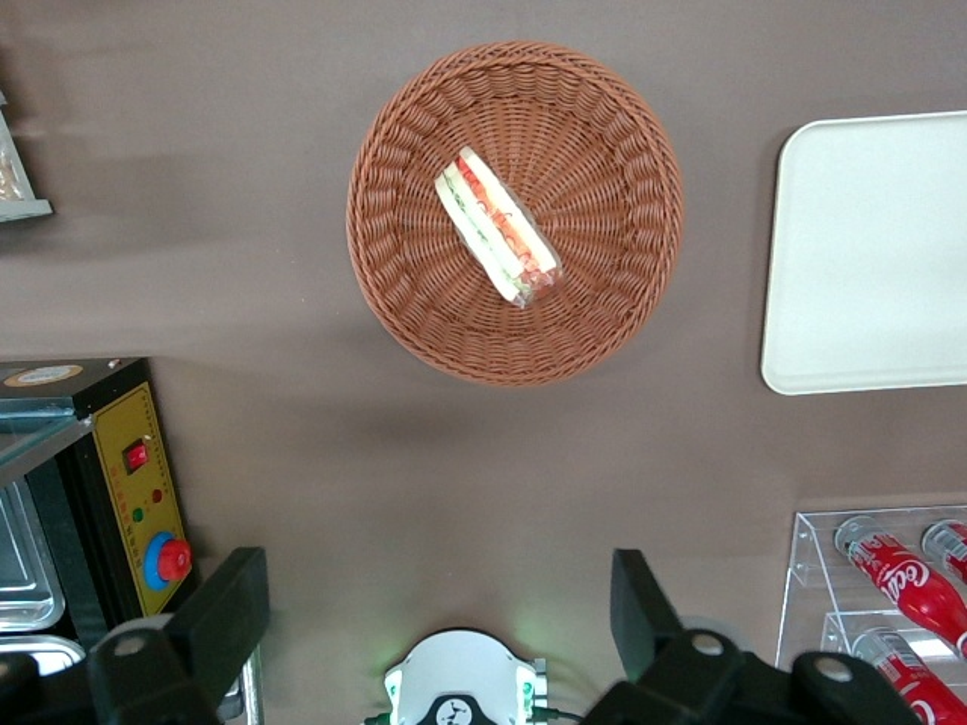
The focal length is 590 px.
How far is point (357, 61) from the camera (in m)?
0.52
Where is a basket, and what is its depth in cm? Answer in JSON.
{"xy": [559, 127], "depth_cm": 52.4}
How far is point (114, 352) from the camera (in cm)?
60.4
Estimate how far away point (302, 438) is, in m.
0.64
